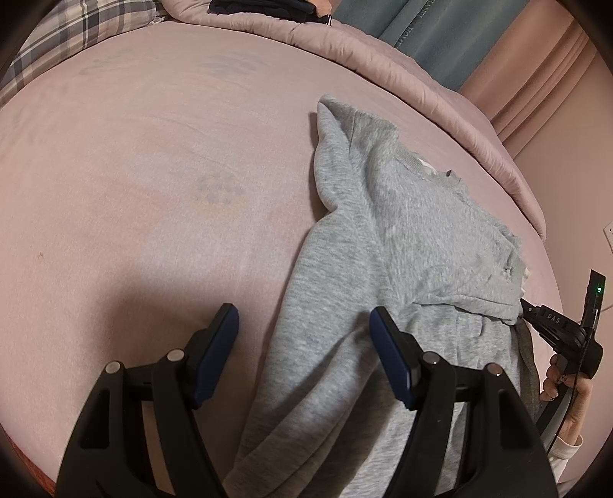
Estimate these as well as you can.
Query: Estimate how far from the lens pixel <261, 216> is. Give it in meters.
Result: Depth: 0.143 m.
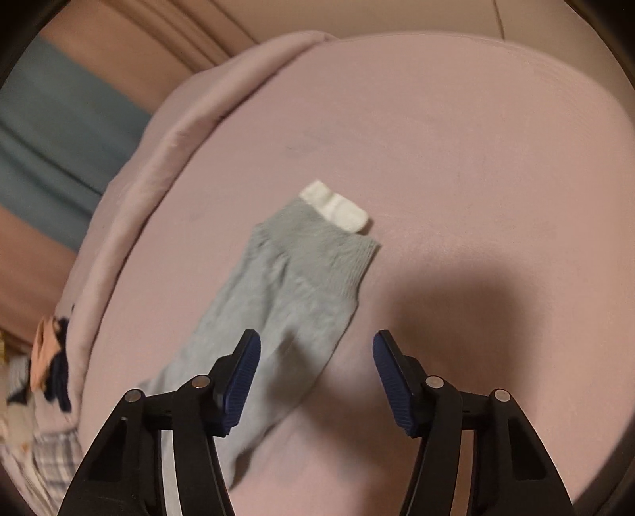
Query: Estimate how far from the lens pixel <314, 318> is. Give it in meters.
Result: Depth: 0.156 m.
